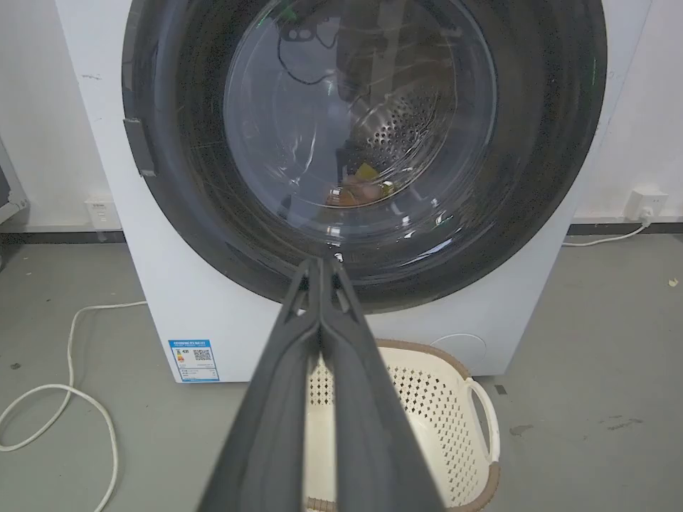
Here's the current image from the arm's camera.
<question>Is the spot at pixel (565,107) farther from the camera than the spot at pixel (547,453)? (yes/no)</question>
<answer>No</answer>
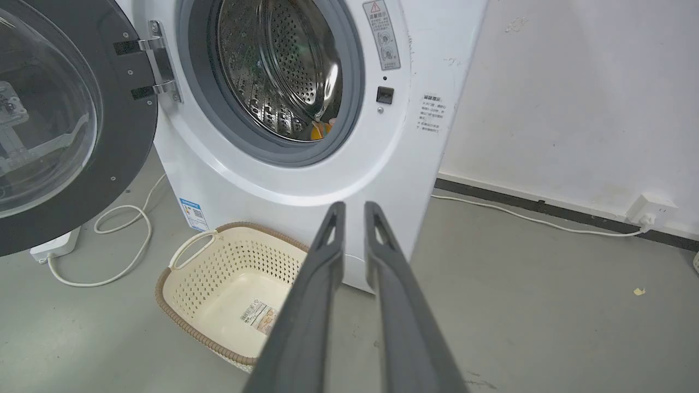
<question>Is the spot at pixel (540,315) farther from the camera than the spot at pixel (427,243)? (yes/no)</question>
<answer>No</answer>
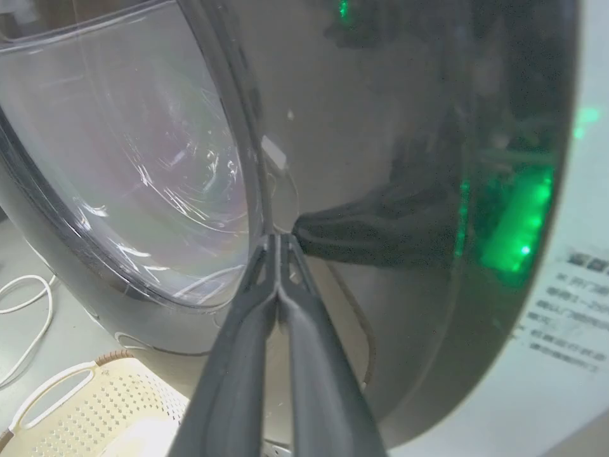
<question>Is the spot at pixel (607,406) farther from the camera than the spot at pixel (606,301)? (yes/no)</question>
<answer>Yes</answer>
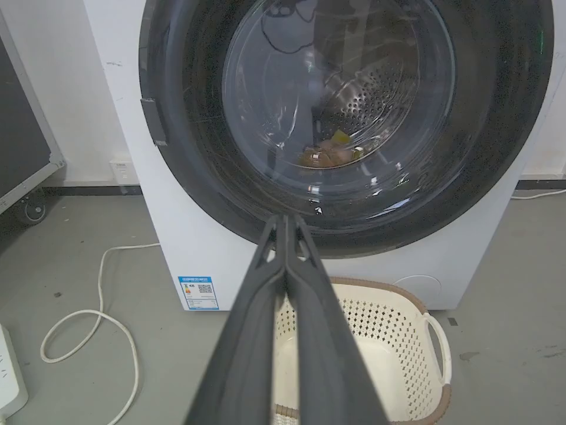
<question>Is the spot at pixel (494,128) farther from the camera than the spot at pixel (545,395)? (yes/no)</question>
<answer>No</answer>
